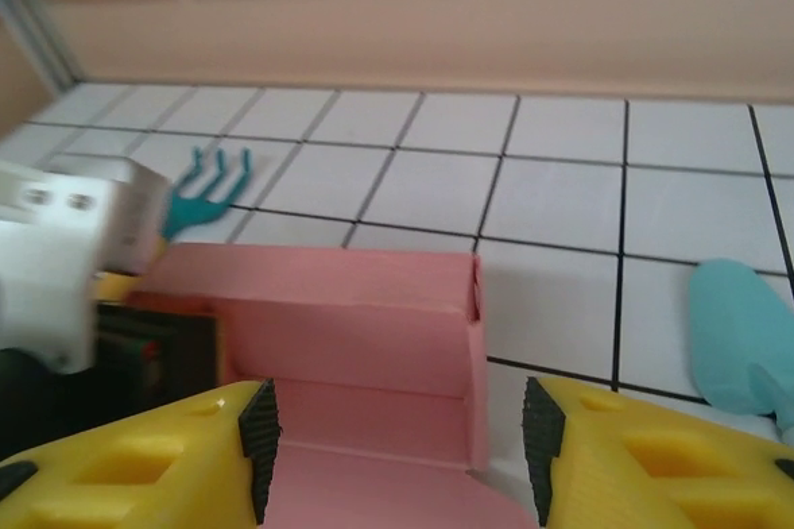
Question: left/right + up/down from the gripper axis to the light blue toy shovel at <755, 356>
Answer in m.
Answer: right by 0.195 meters / down by 0.124 meters

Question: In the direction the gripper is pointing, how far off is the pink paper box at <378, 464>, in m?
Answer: 0.125 meters

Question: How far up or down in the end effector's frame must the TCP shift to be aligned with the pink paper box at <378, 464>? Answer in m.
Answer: down by 0.175 meters

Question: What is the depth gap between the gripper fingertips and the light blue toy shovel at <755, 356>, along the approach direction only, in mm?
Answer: 151 millimeters

